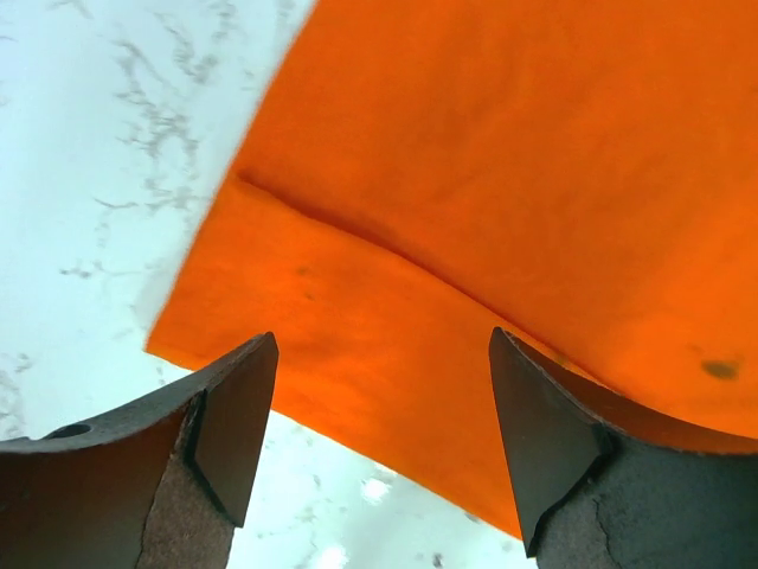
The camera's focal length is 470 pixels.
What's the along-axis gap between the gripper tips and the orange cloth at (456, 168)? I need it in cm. 10.9 centimetres
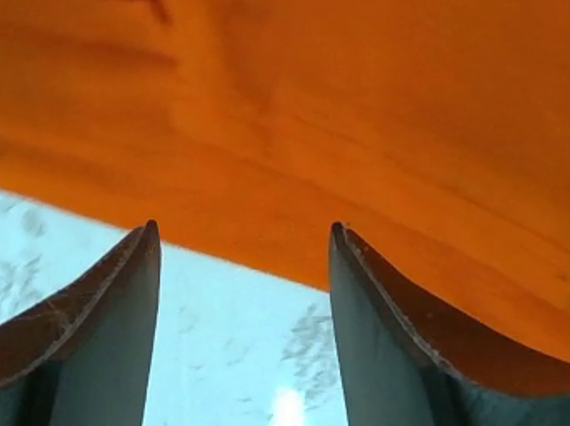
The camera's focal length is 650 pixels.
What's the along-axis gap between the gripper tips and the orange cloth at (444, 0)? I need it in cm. 8.3 centimetres
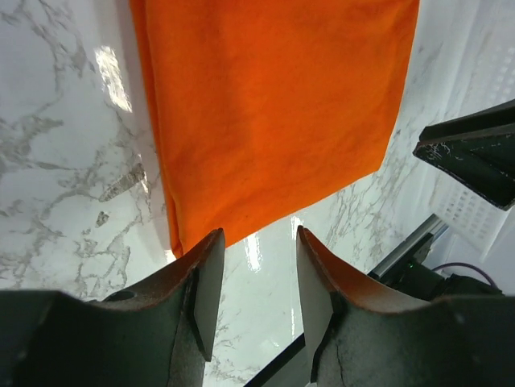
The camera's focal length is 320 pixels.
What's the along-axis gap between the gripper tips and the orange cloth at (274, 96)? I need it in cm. 8.0 centimetres
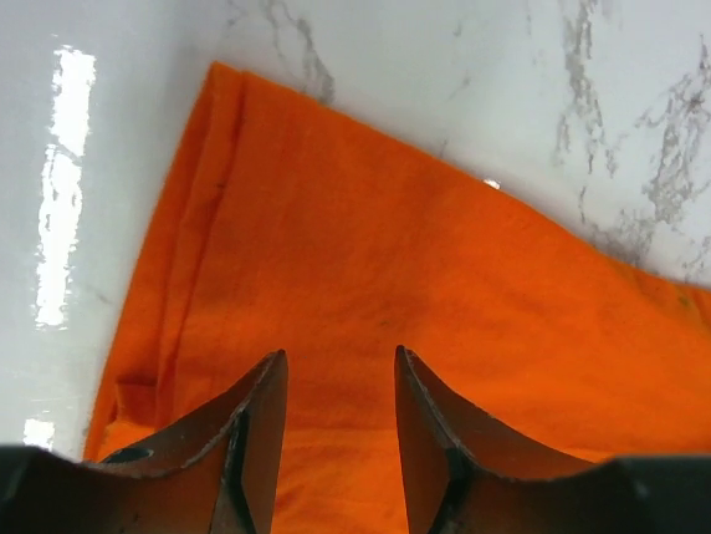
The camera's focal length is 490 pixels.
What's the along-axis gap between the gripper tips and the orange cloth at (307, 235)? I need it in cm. 4.0 centimetres
